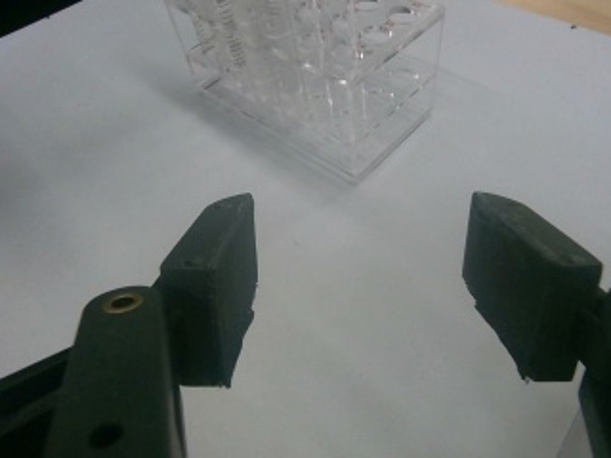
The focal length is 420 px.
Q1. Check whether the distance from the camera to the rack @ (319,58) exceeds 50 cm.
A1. no

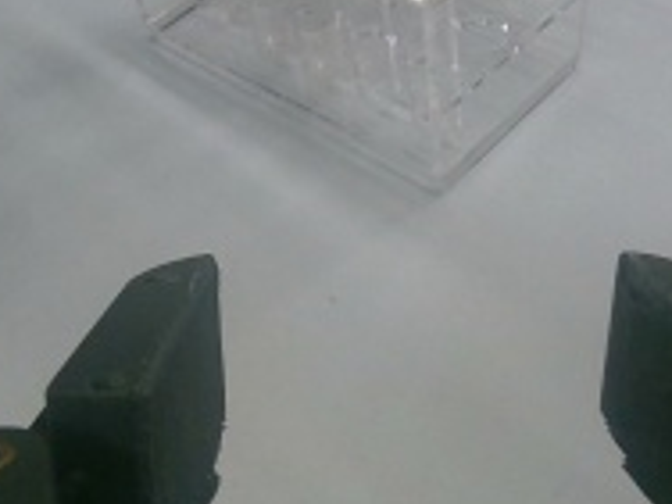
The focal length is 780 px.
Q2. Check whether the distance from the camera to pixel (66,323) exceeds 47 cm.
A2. no

